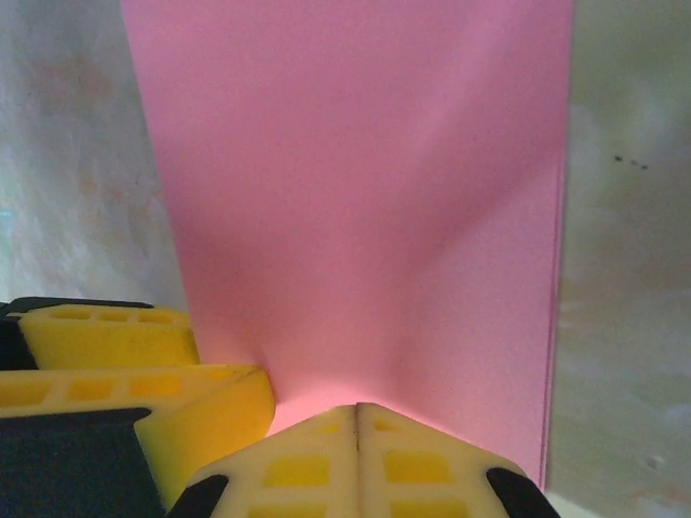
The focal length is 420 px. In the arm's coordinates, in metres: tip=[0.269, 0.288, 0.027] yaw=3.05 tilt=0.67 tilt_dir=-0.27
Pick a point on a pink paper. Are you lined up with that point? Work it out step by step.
Pink paper: pixel (358, 151)
Going straight down, the gripper lands at: (390, 394)
Gap right in the picture ≈ -0.007 m
Gap up in the picture ≈ 0.058 m
Picture right, in the arm's axes = (cos(yaw), sin(yaw)) = (cos(3.05), sin(3.05)) = (-0.996, 0.091)
Picture up, in the arm's axes = (-sin(yaw), cos(yaw)) = (-0.091, -0.996)
Move = gap right * picture right + gap up * picture up = -0.007 * (-0.996, 0.091) + 0.058 * (-0.091, -0.996) = (0.002, -0.058) m
Target = tip + move = (0.269, 0.288) + (0.002, -0.058) = (0.271, 0.230) m
Distance to move = sqrt(0.002^2 + (-0.058)^2) = 0.058 m
Lined up (within 0.02 m)? 0.058 >= 0.02, so no
